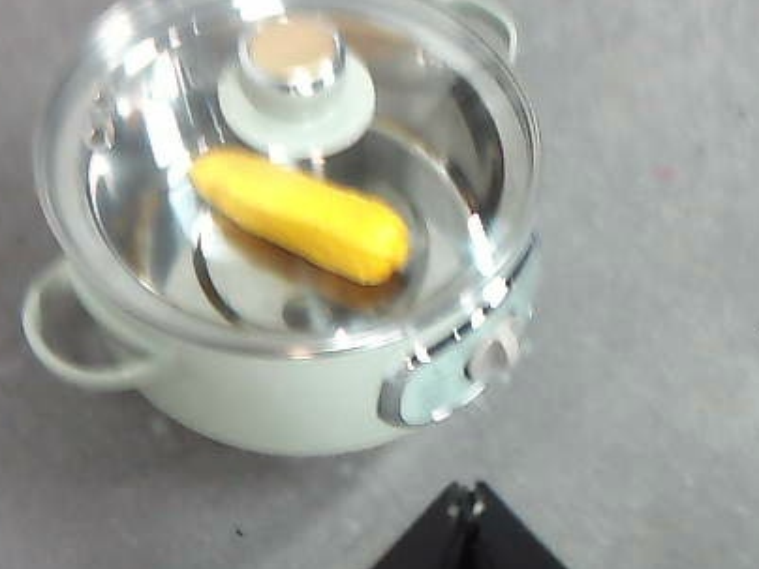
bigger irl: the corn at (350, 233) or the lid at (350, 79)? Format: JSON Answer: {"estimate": "lid"}
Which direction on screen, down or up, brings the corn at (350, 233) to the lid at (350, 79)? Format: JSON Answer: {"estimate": "up"}
